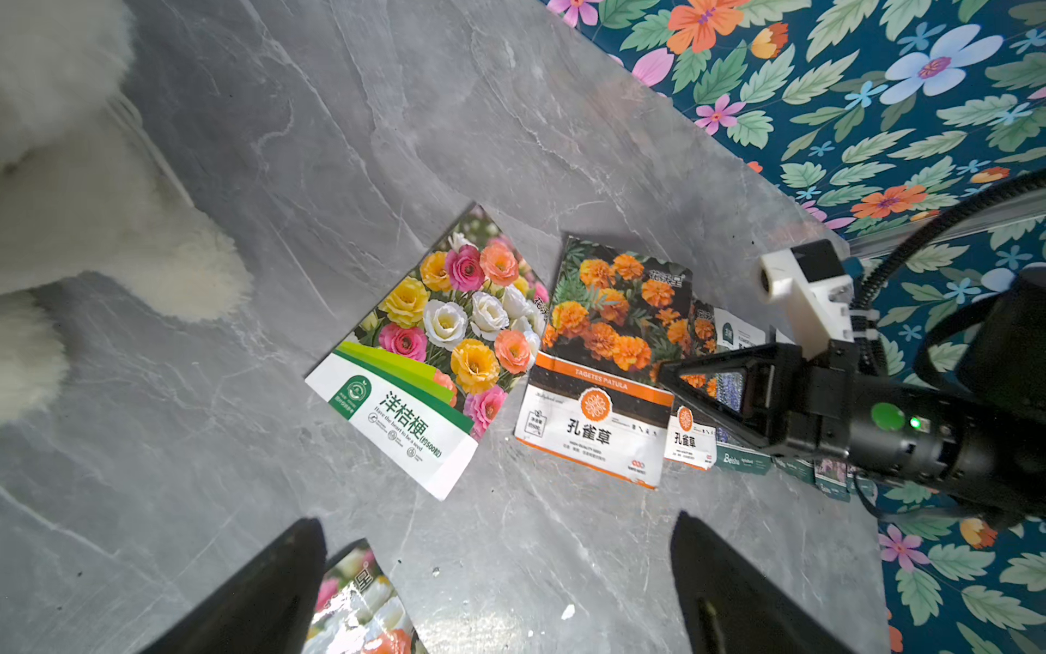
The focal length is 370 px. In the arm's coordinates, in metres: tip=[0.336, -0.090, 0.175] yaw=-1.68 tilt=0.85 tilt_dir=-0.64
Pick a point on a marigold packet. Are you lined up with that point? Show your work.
Marigold packet: at (594, 414)
Spot straight below the gripper: (377, 469)
Offset right in the image ≈ 0.173 m
Offset up in the image ≈ 0.033 m
Image right, in the arm's axes = (cos(yaw), sin(yaw)) = (cos(-1.68), sin(-1.68)) = (-0.109, -0.994)
Image up, in the arm's axes = (-sin(yaw), cos(yaw)) = (0.994, -0.109)
Move = offset right × image right + offset up × image up = 0.173 × (-0.109, -0.994) + 0.033 × (0.994, -0.109) = (0.014, -0.176) m
Target = tip + move = (0.336, -0.090) + (0.014, -0.176) = (0.350, -0.266) m
Distance to move = √(0.014² + (-0.176)²) = 0.177 m
Lined up (within 0.02 m)? 0.177 ≥ 0.02, so no
